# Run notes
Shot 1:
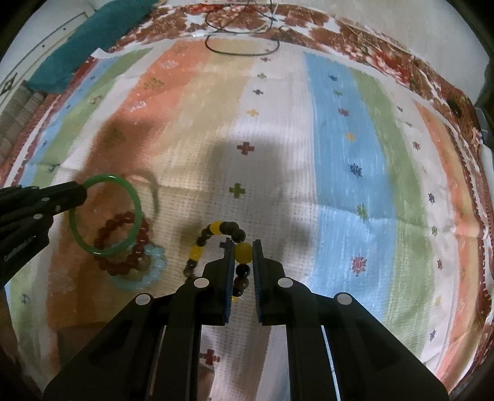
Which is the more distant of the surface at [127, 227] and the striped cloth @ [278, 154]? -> striped cloth @ [278, 154]
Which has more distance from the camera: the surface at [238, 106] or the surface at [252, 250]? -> surface at [238, 106]
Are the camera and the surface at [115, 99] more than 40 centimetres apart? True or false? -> False
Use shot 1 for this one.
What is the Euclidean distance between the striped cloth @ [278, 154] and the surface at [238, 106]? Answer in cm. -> 9.7
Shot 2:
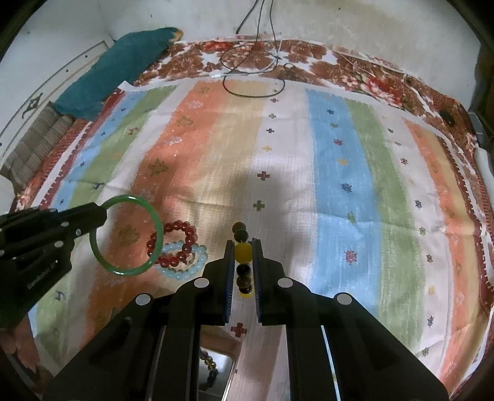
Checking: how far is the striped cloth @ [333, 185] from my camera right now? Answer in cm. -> 28.7
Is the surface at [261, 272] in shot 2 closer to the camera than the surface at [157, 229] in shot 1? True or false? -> True
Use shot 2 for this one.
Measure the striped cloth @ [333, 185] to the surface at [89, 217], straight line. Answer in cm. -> 32.2
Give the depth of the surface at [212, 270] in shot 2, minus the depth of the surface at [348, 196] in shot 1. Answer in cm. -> -10.7
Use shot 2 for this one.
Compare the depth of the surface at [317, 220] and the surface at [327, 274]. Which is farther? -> surface at [317, 220]
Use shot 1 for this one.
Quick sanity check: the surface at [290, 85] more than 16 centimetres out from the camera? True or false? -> True
